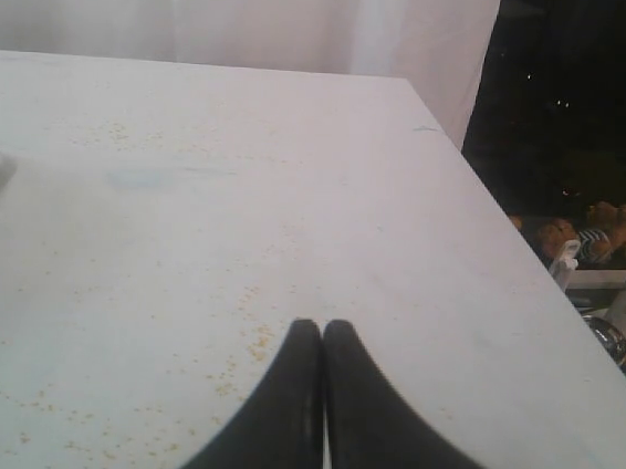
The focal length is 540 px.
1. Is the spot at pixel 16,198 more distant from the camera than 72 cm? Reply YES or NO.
NO
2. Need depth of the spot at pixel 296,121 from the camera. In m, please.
0.59 m
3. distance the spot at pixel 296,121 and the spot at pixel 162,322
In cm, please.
32 cm
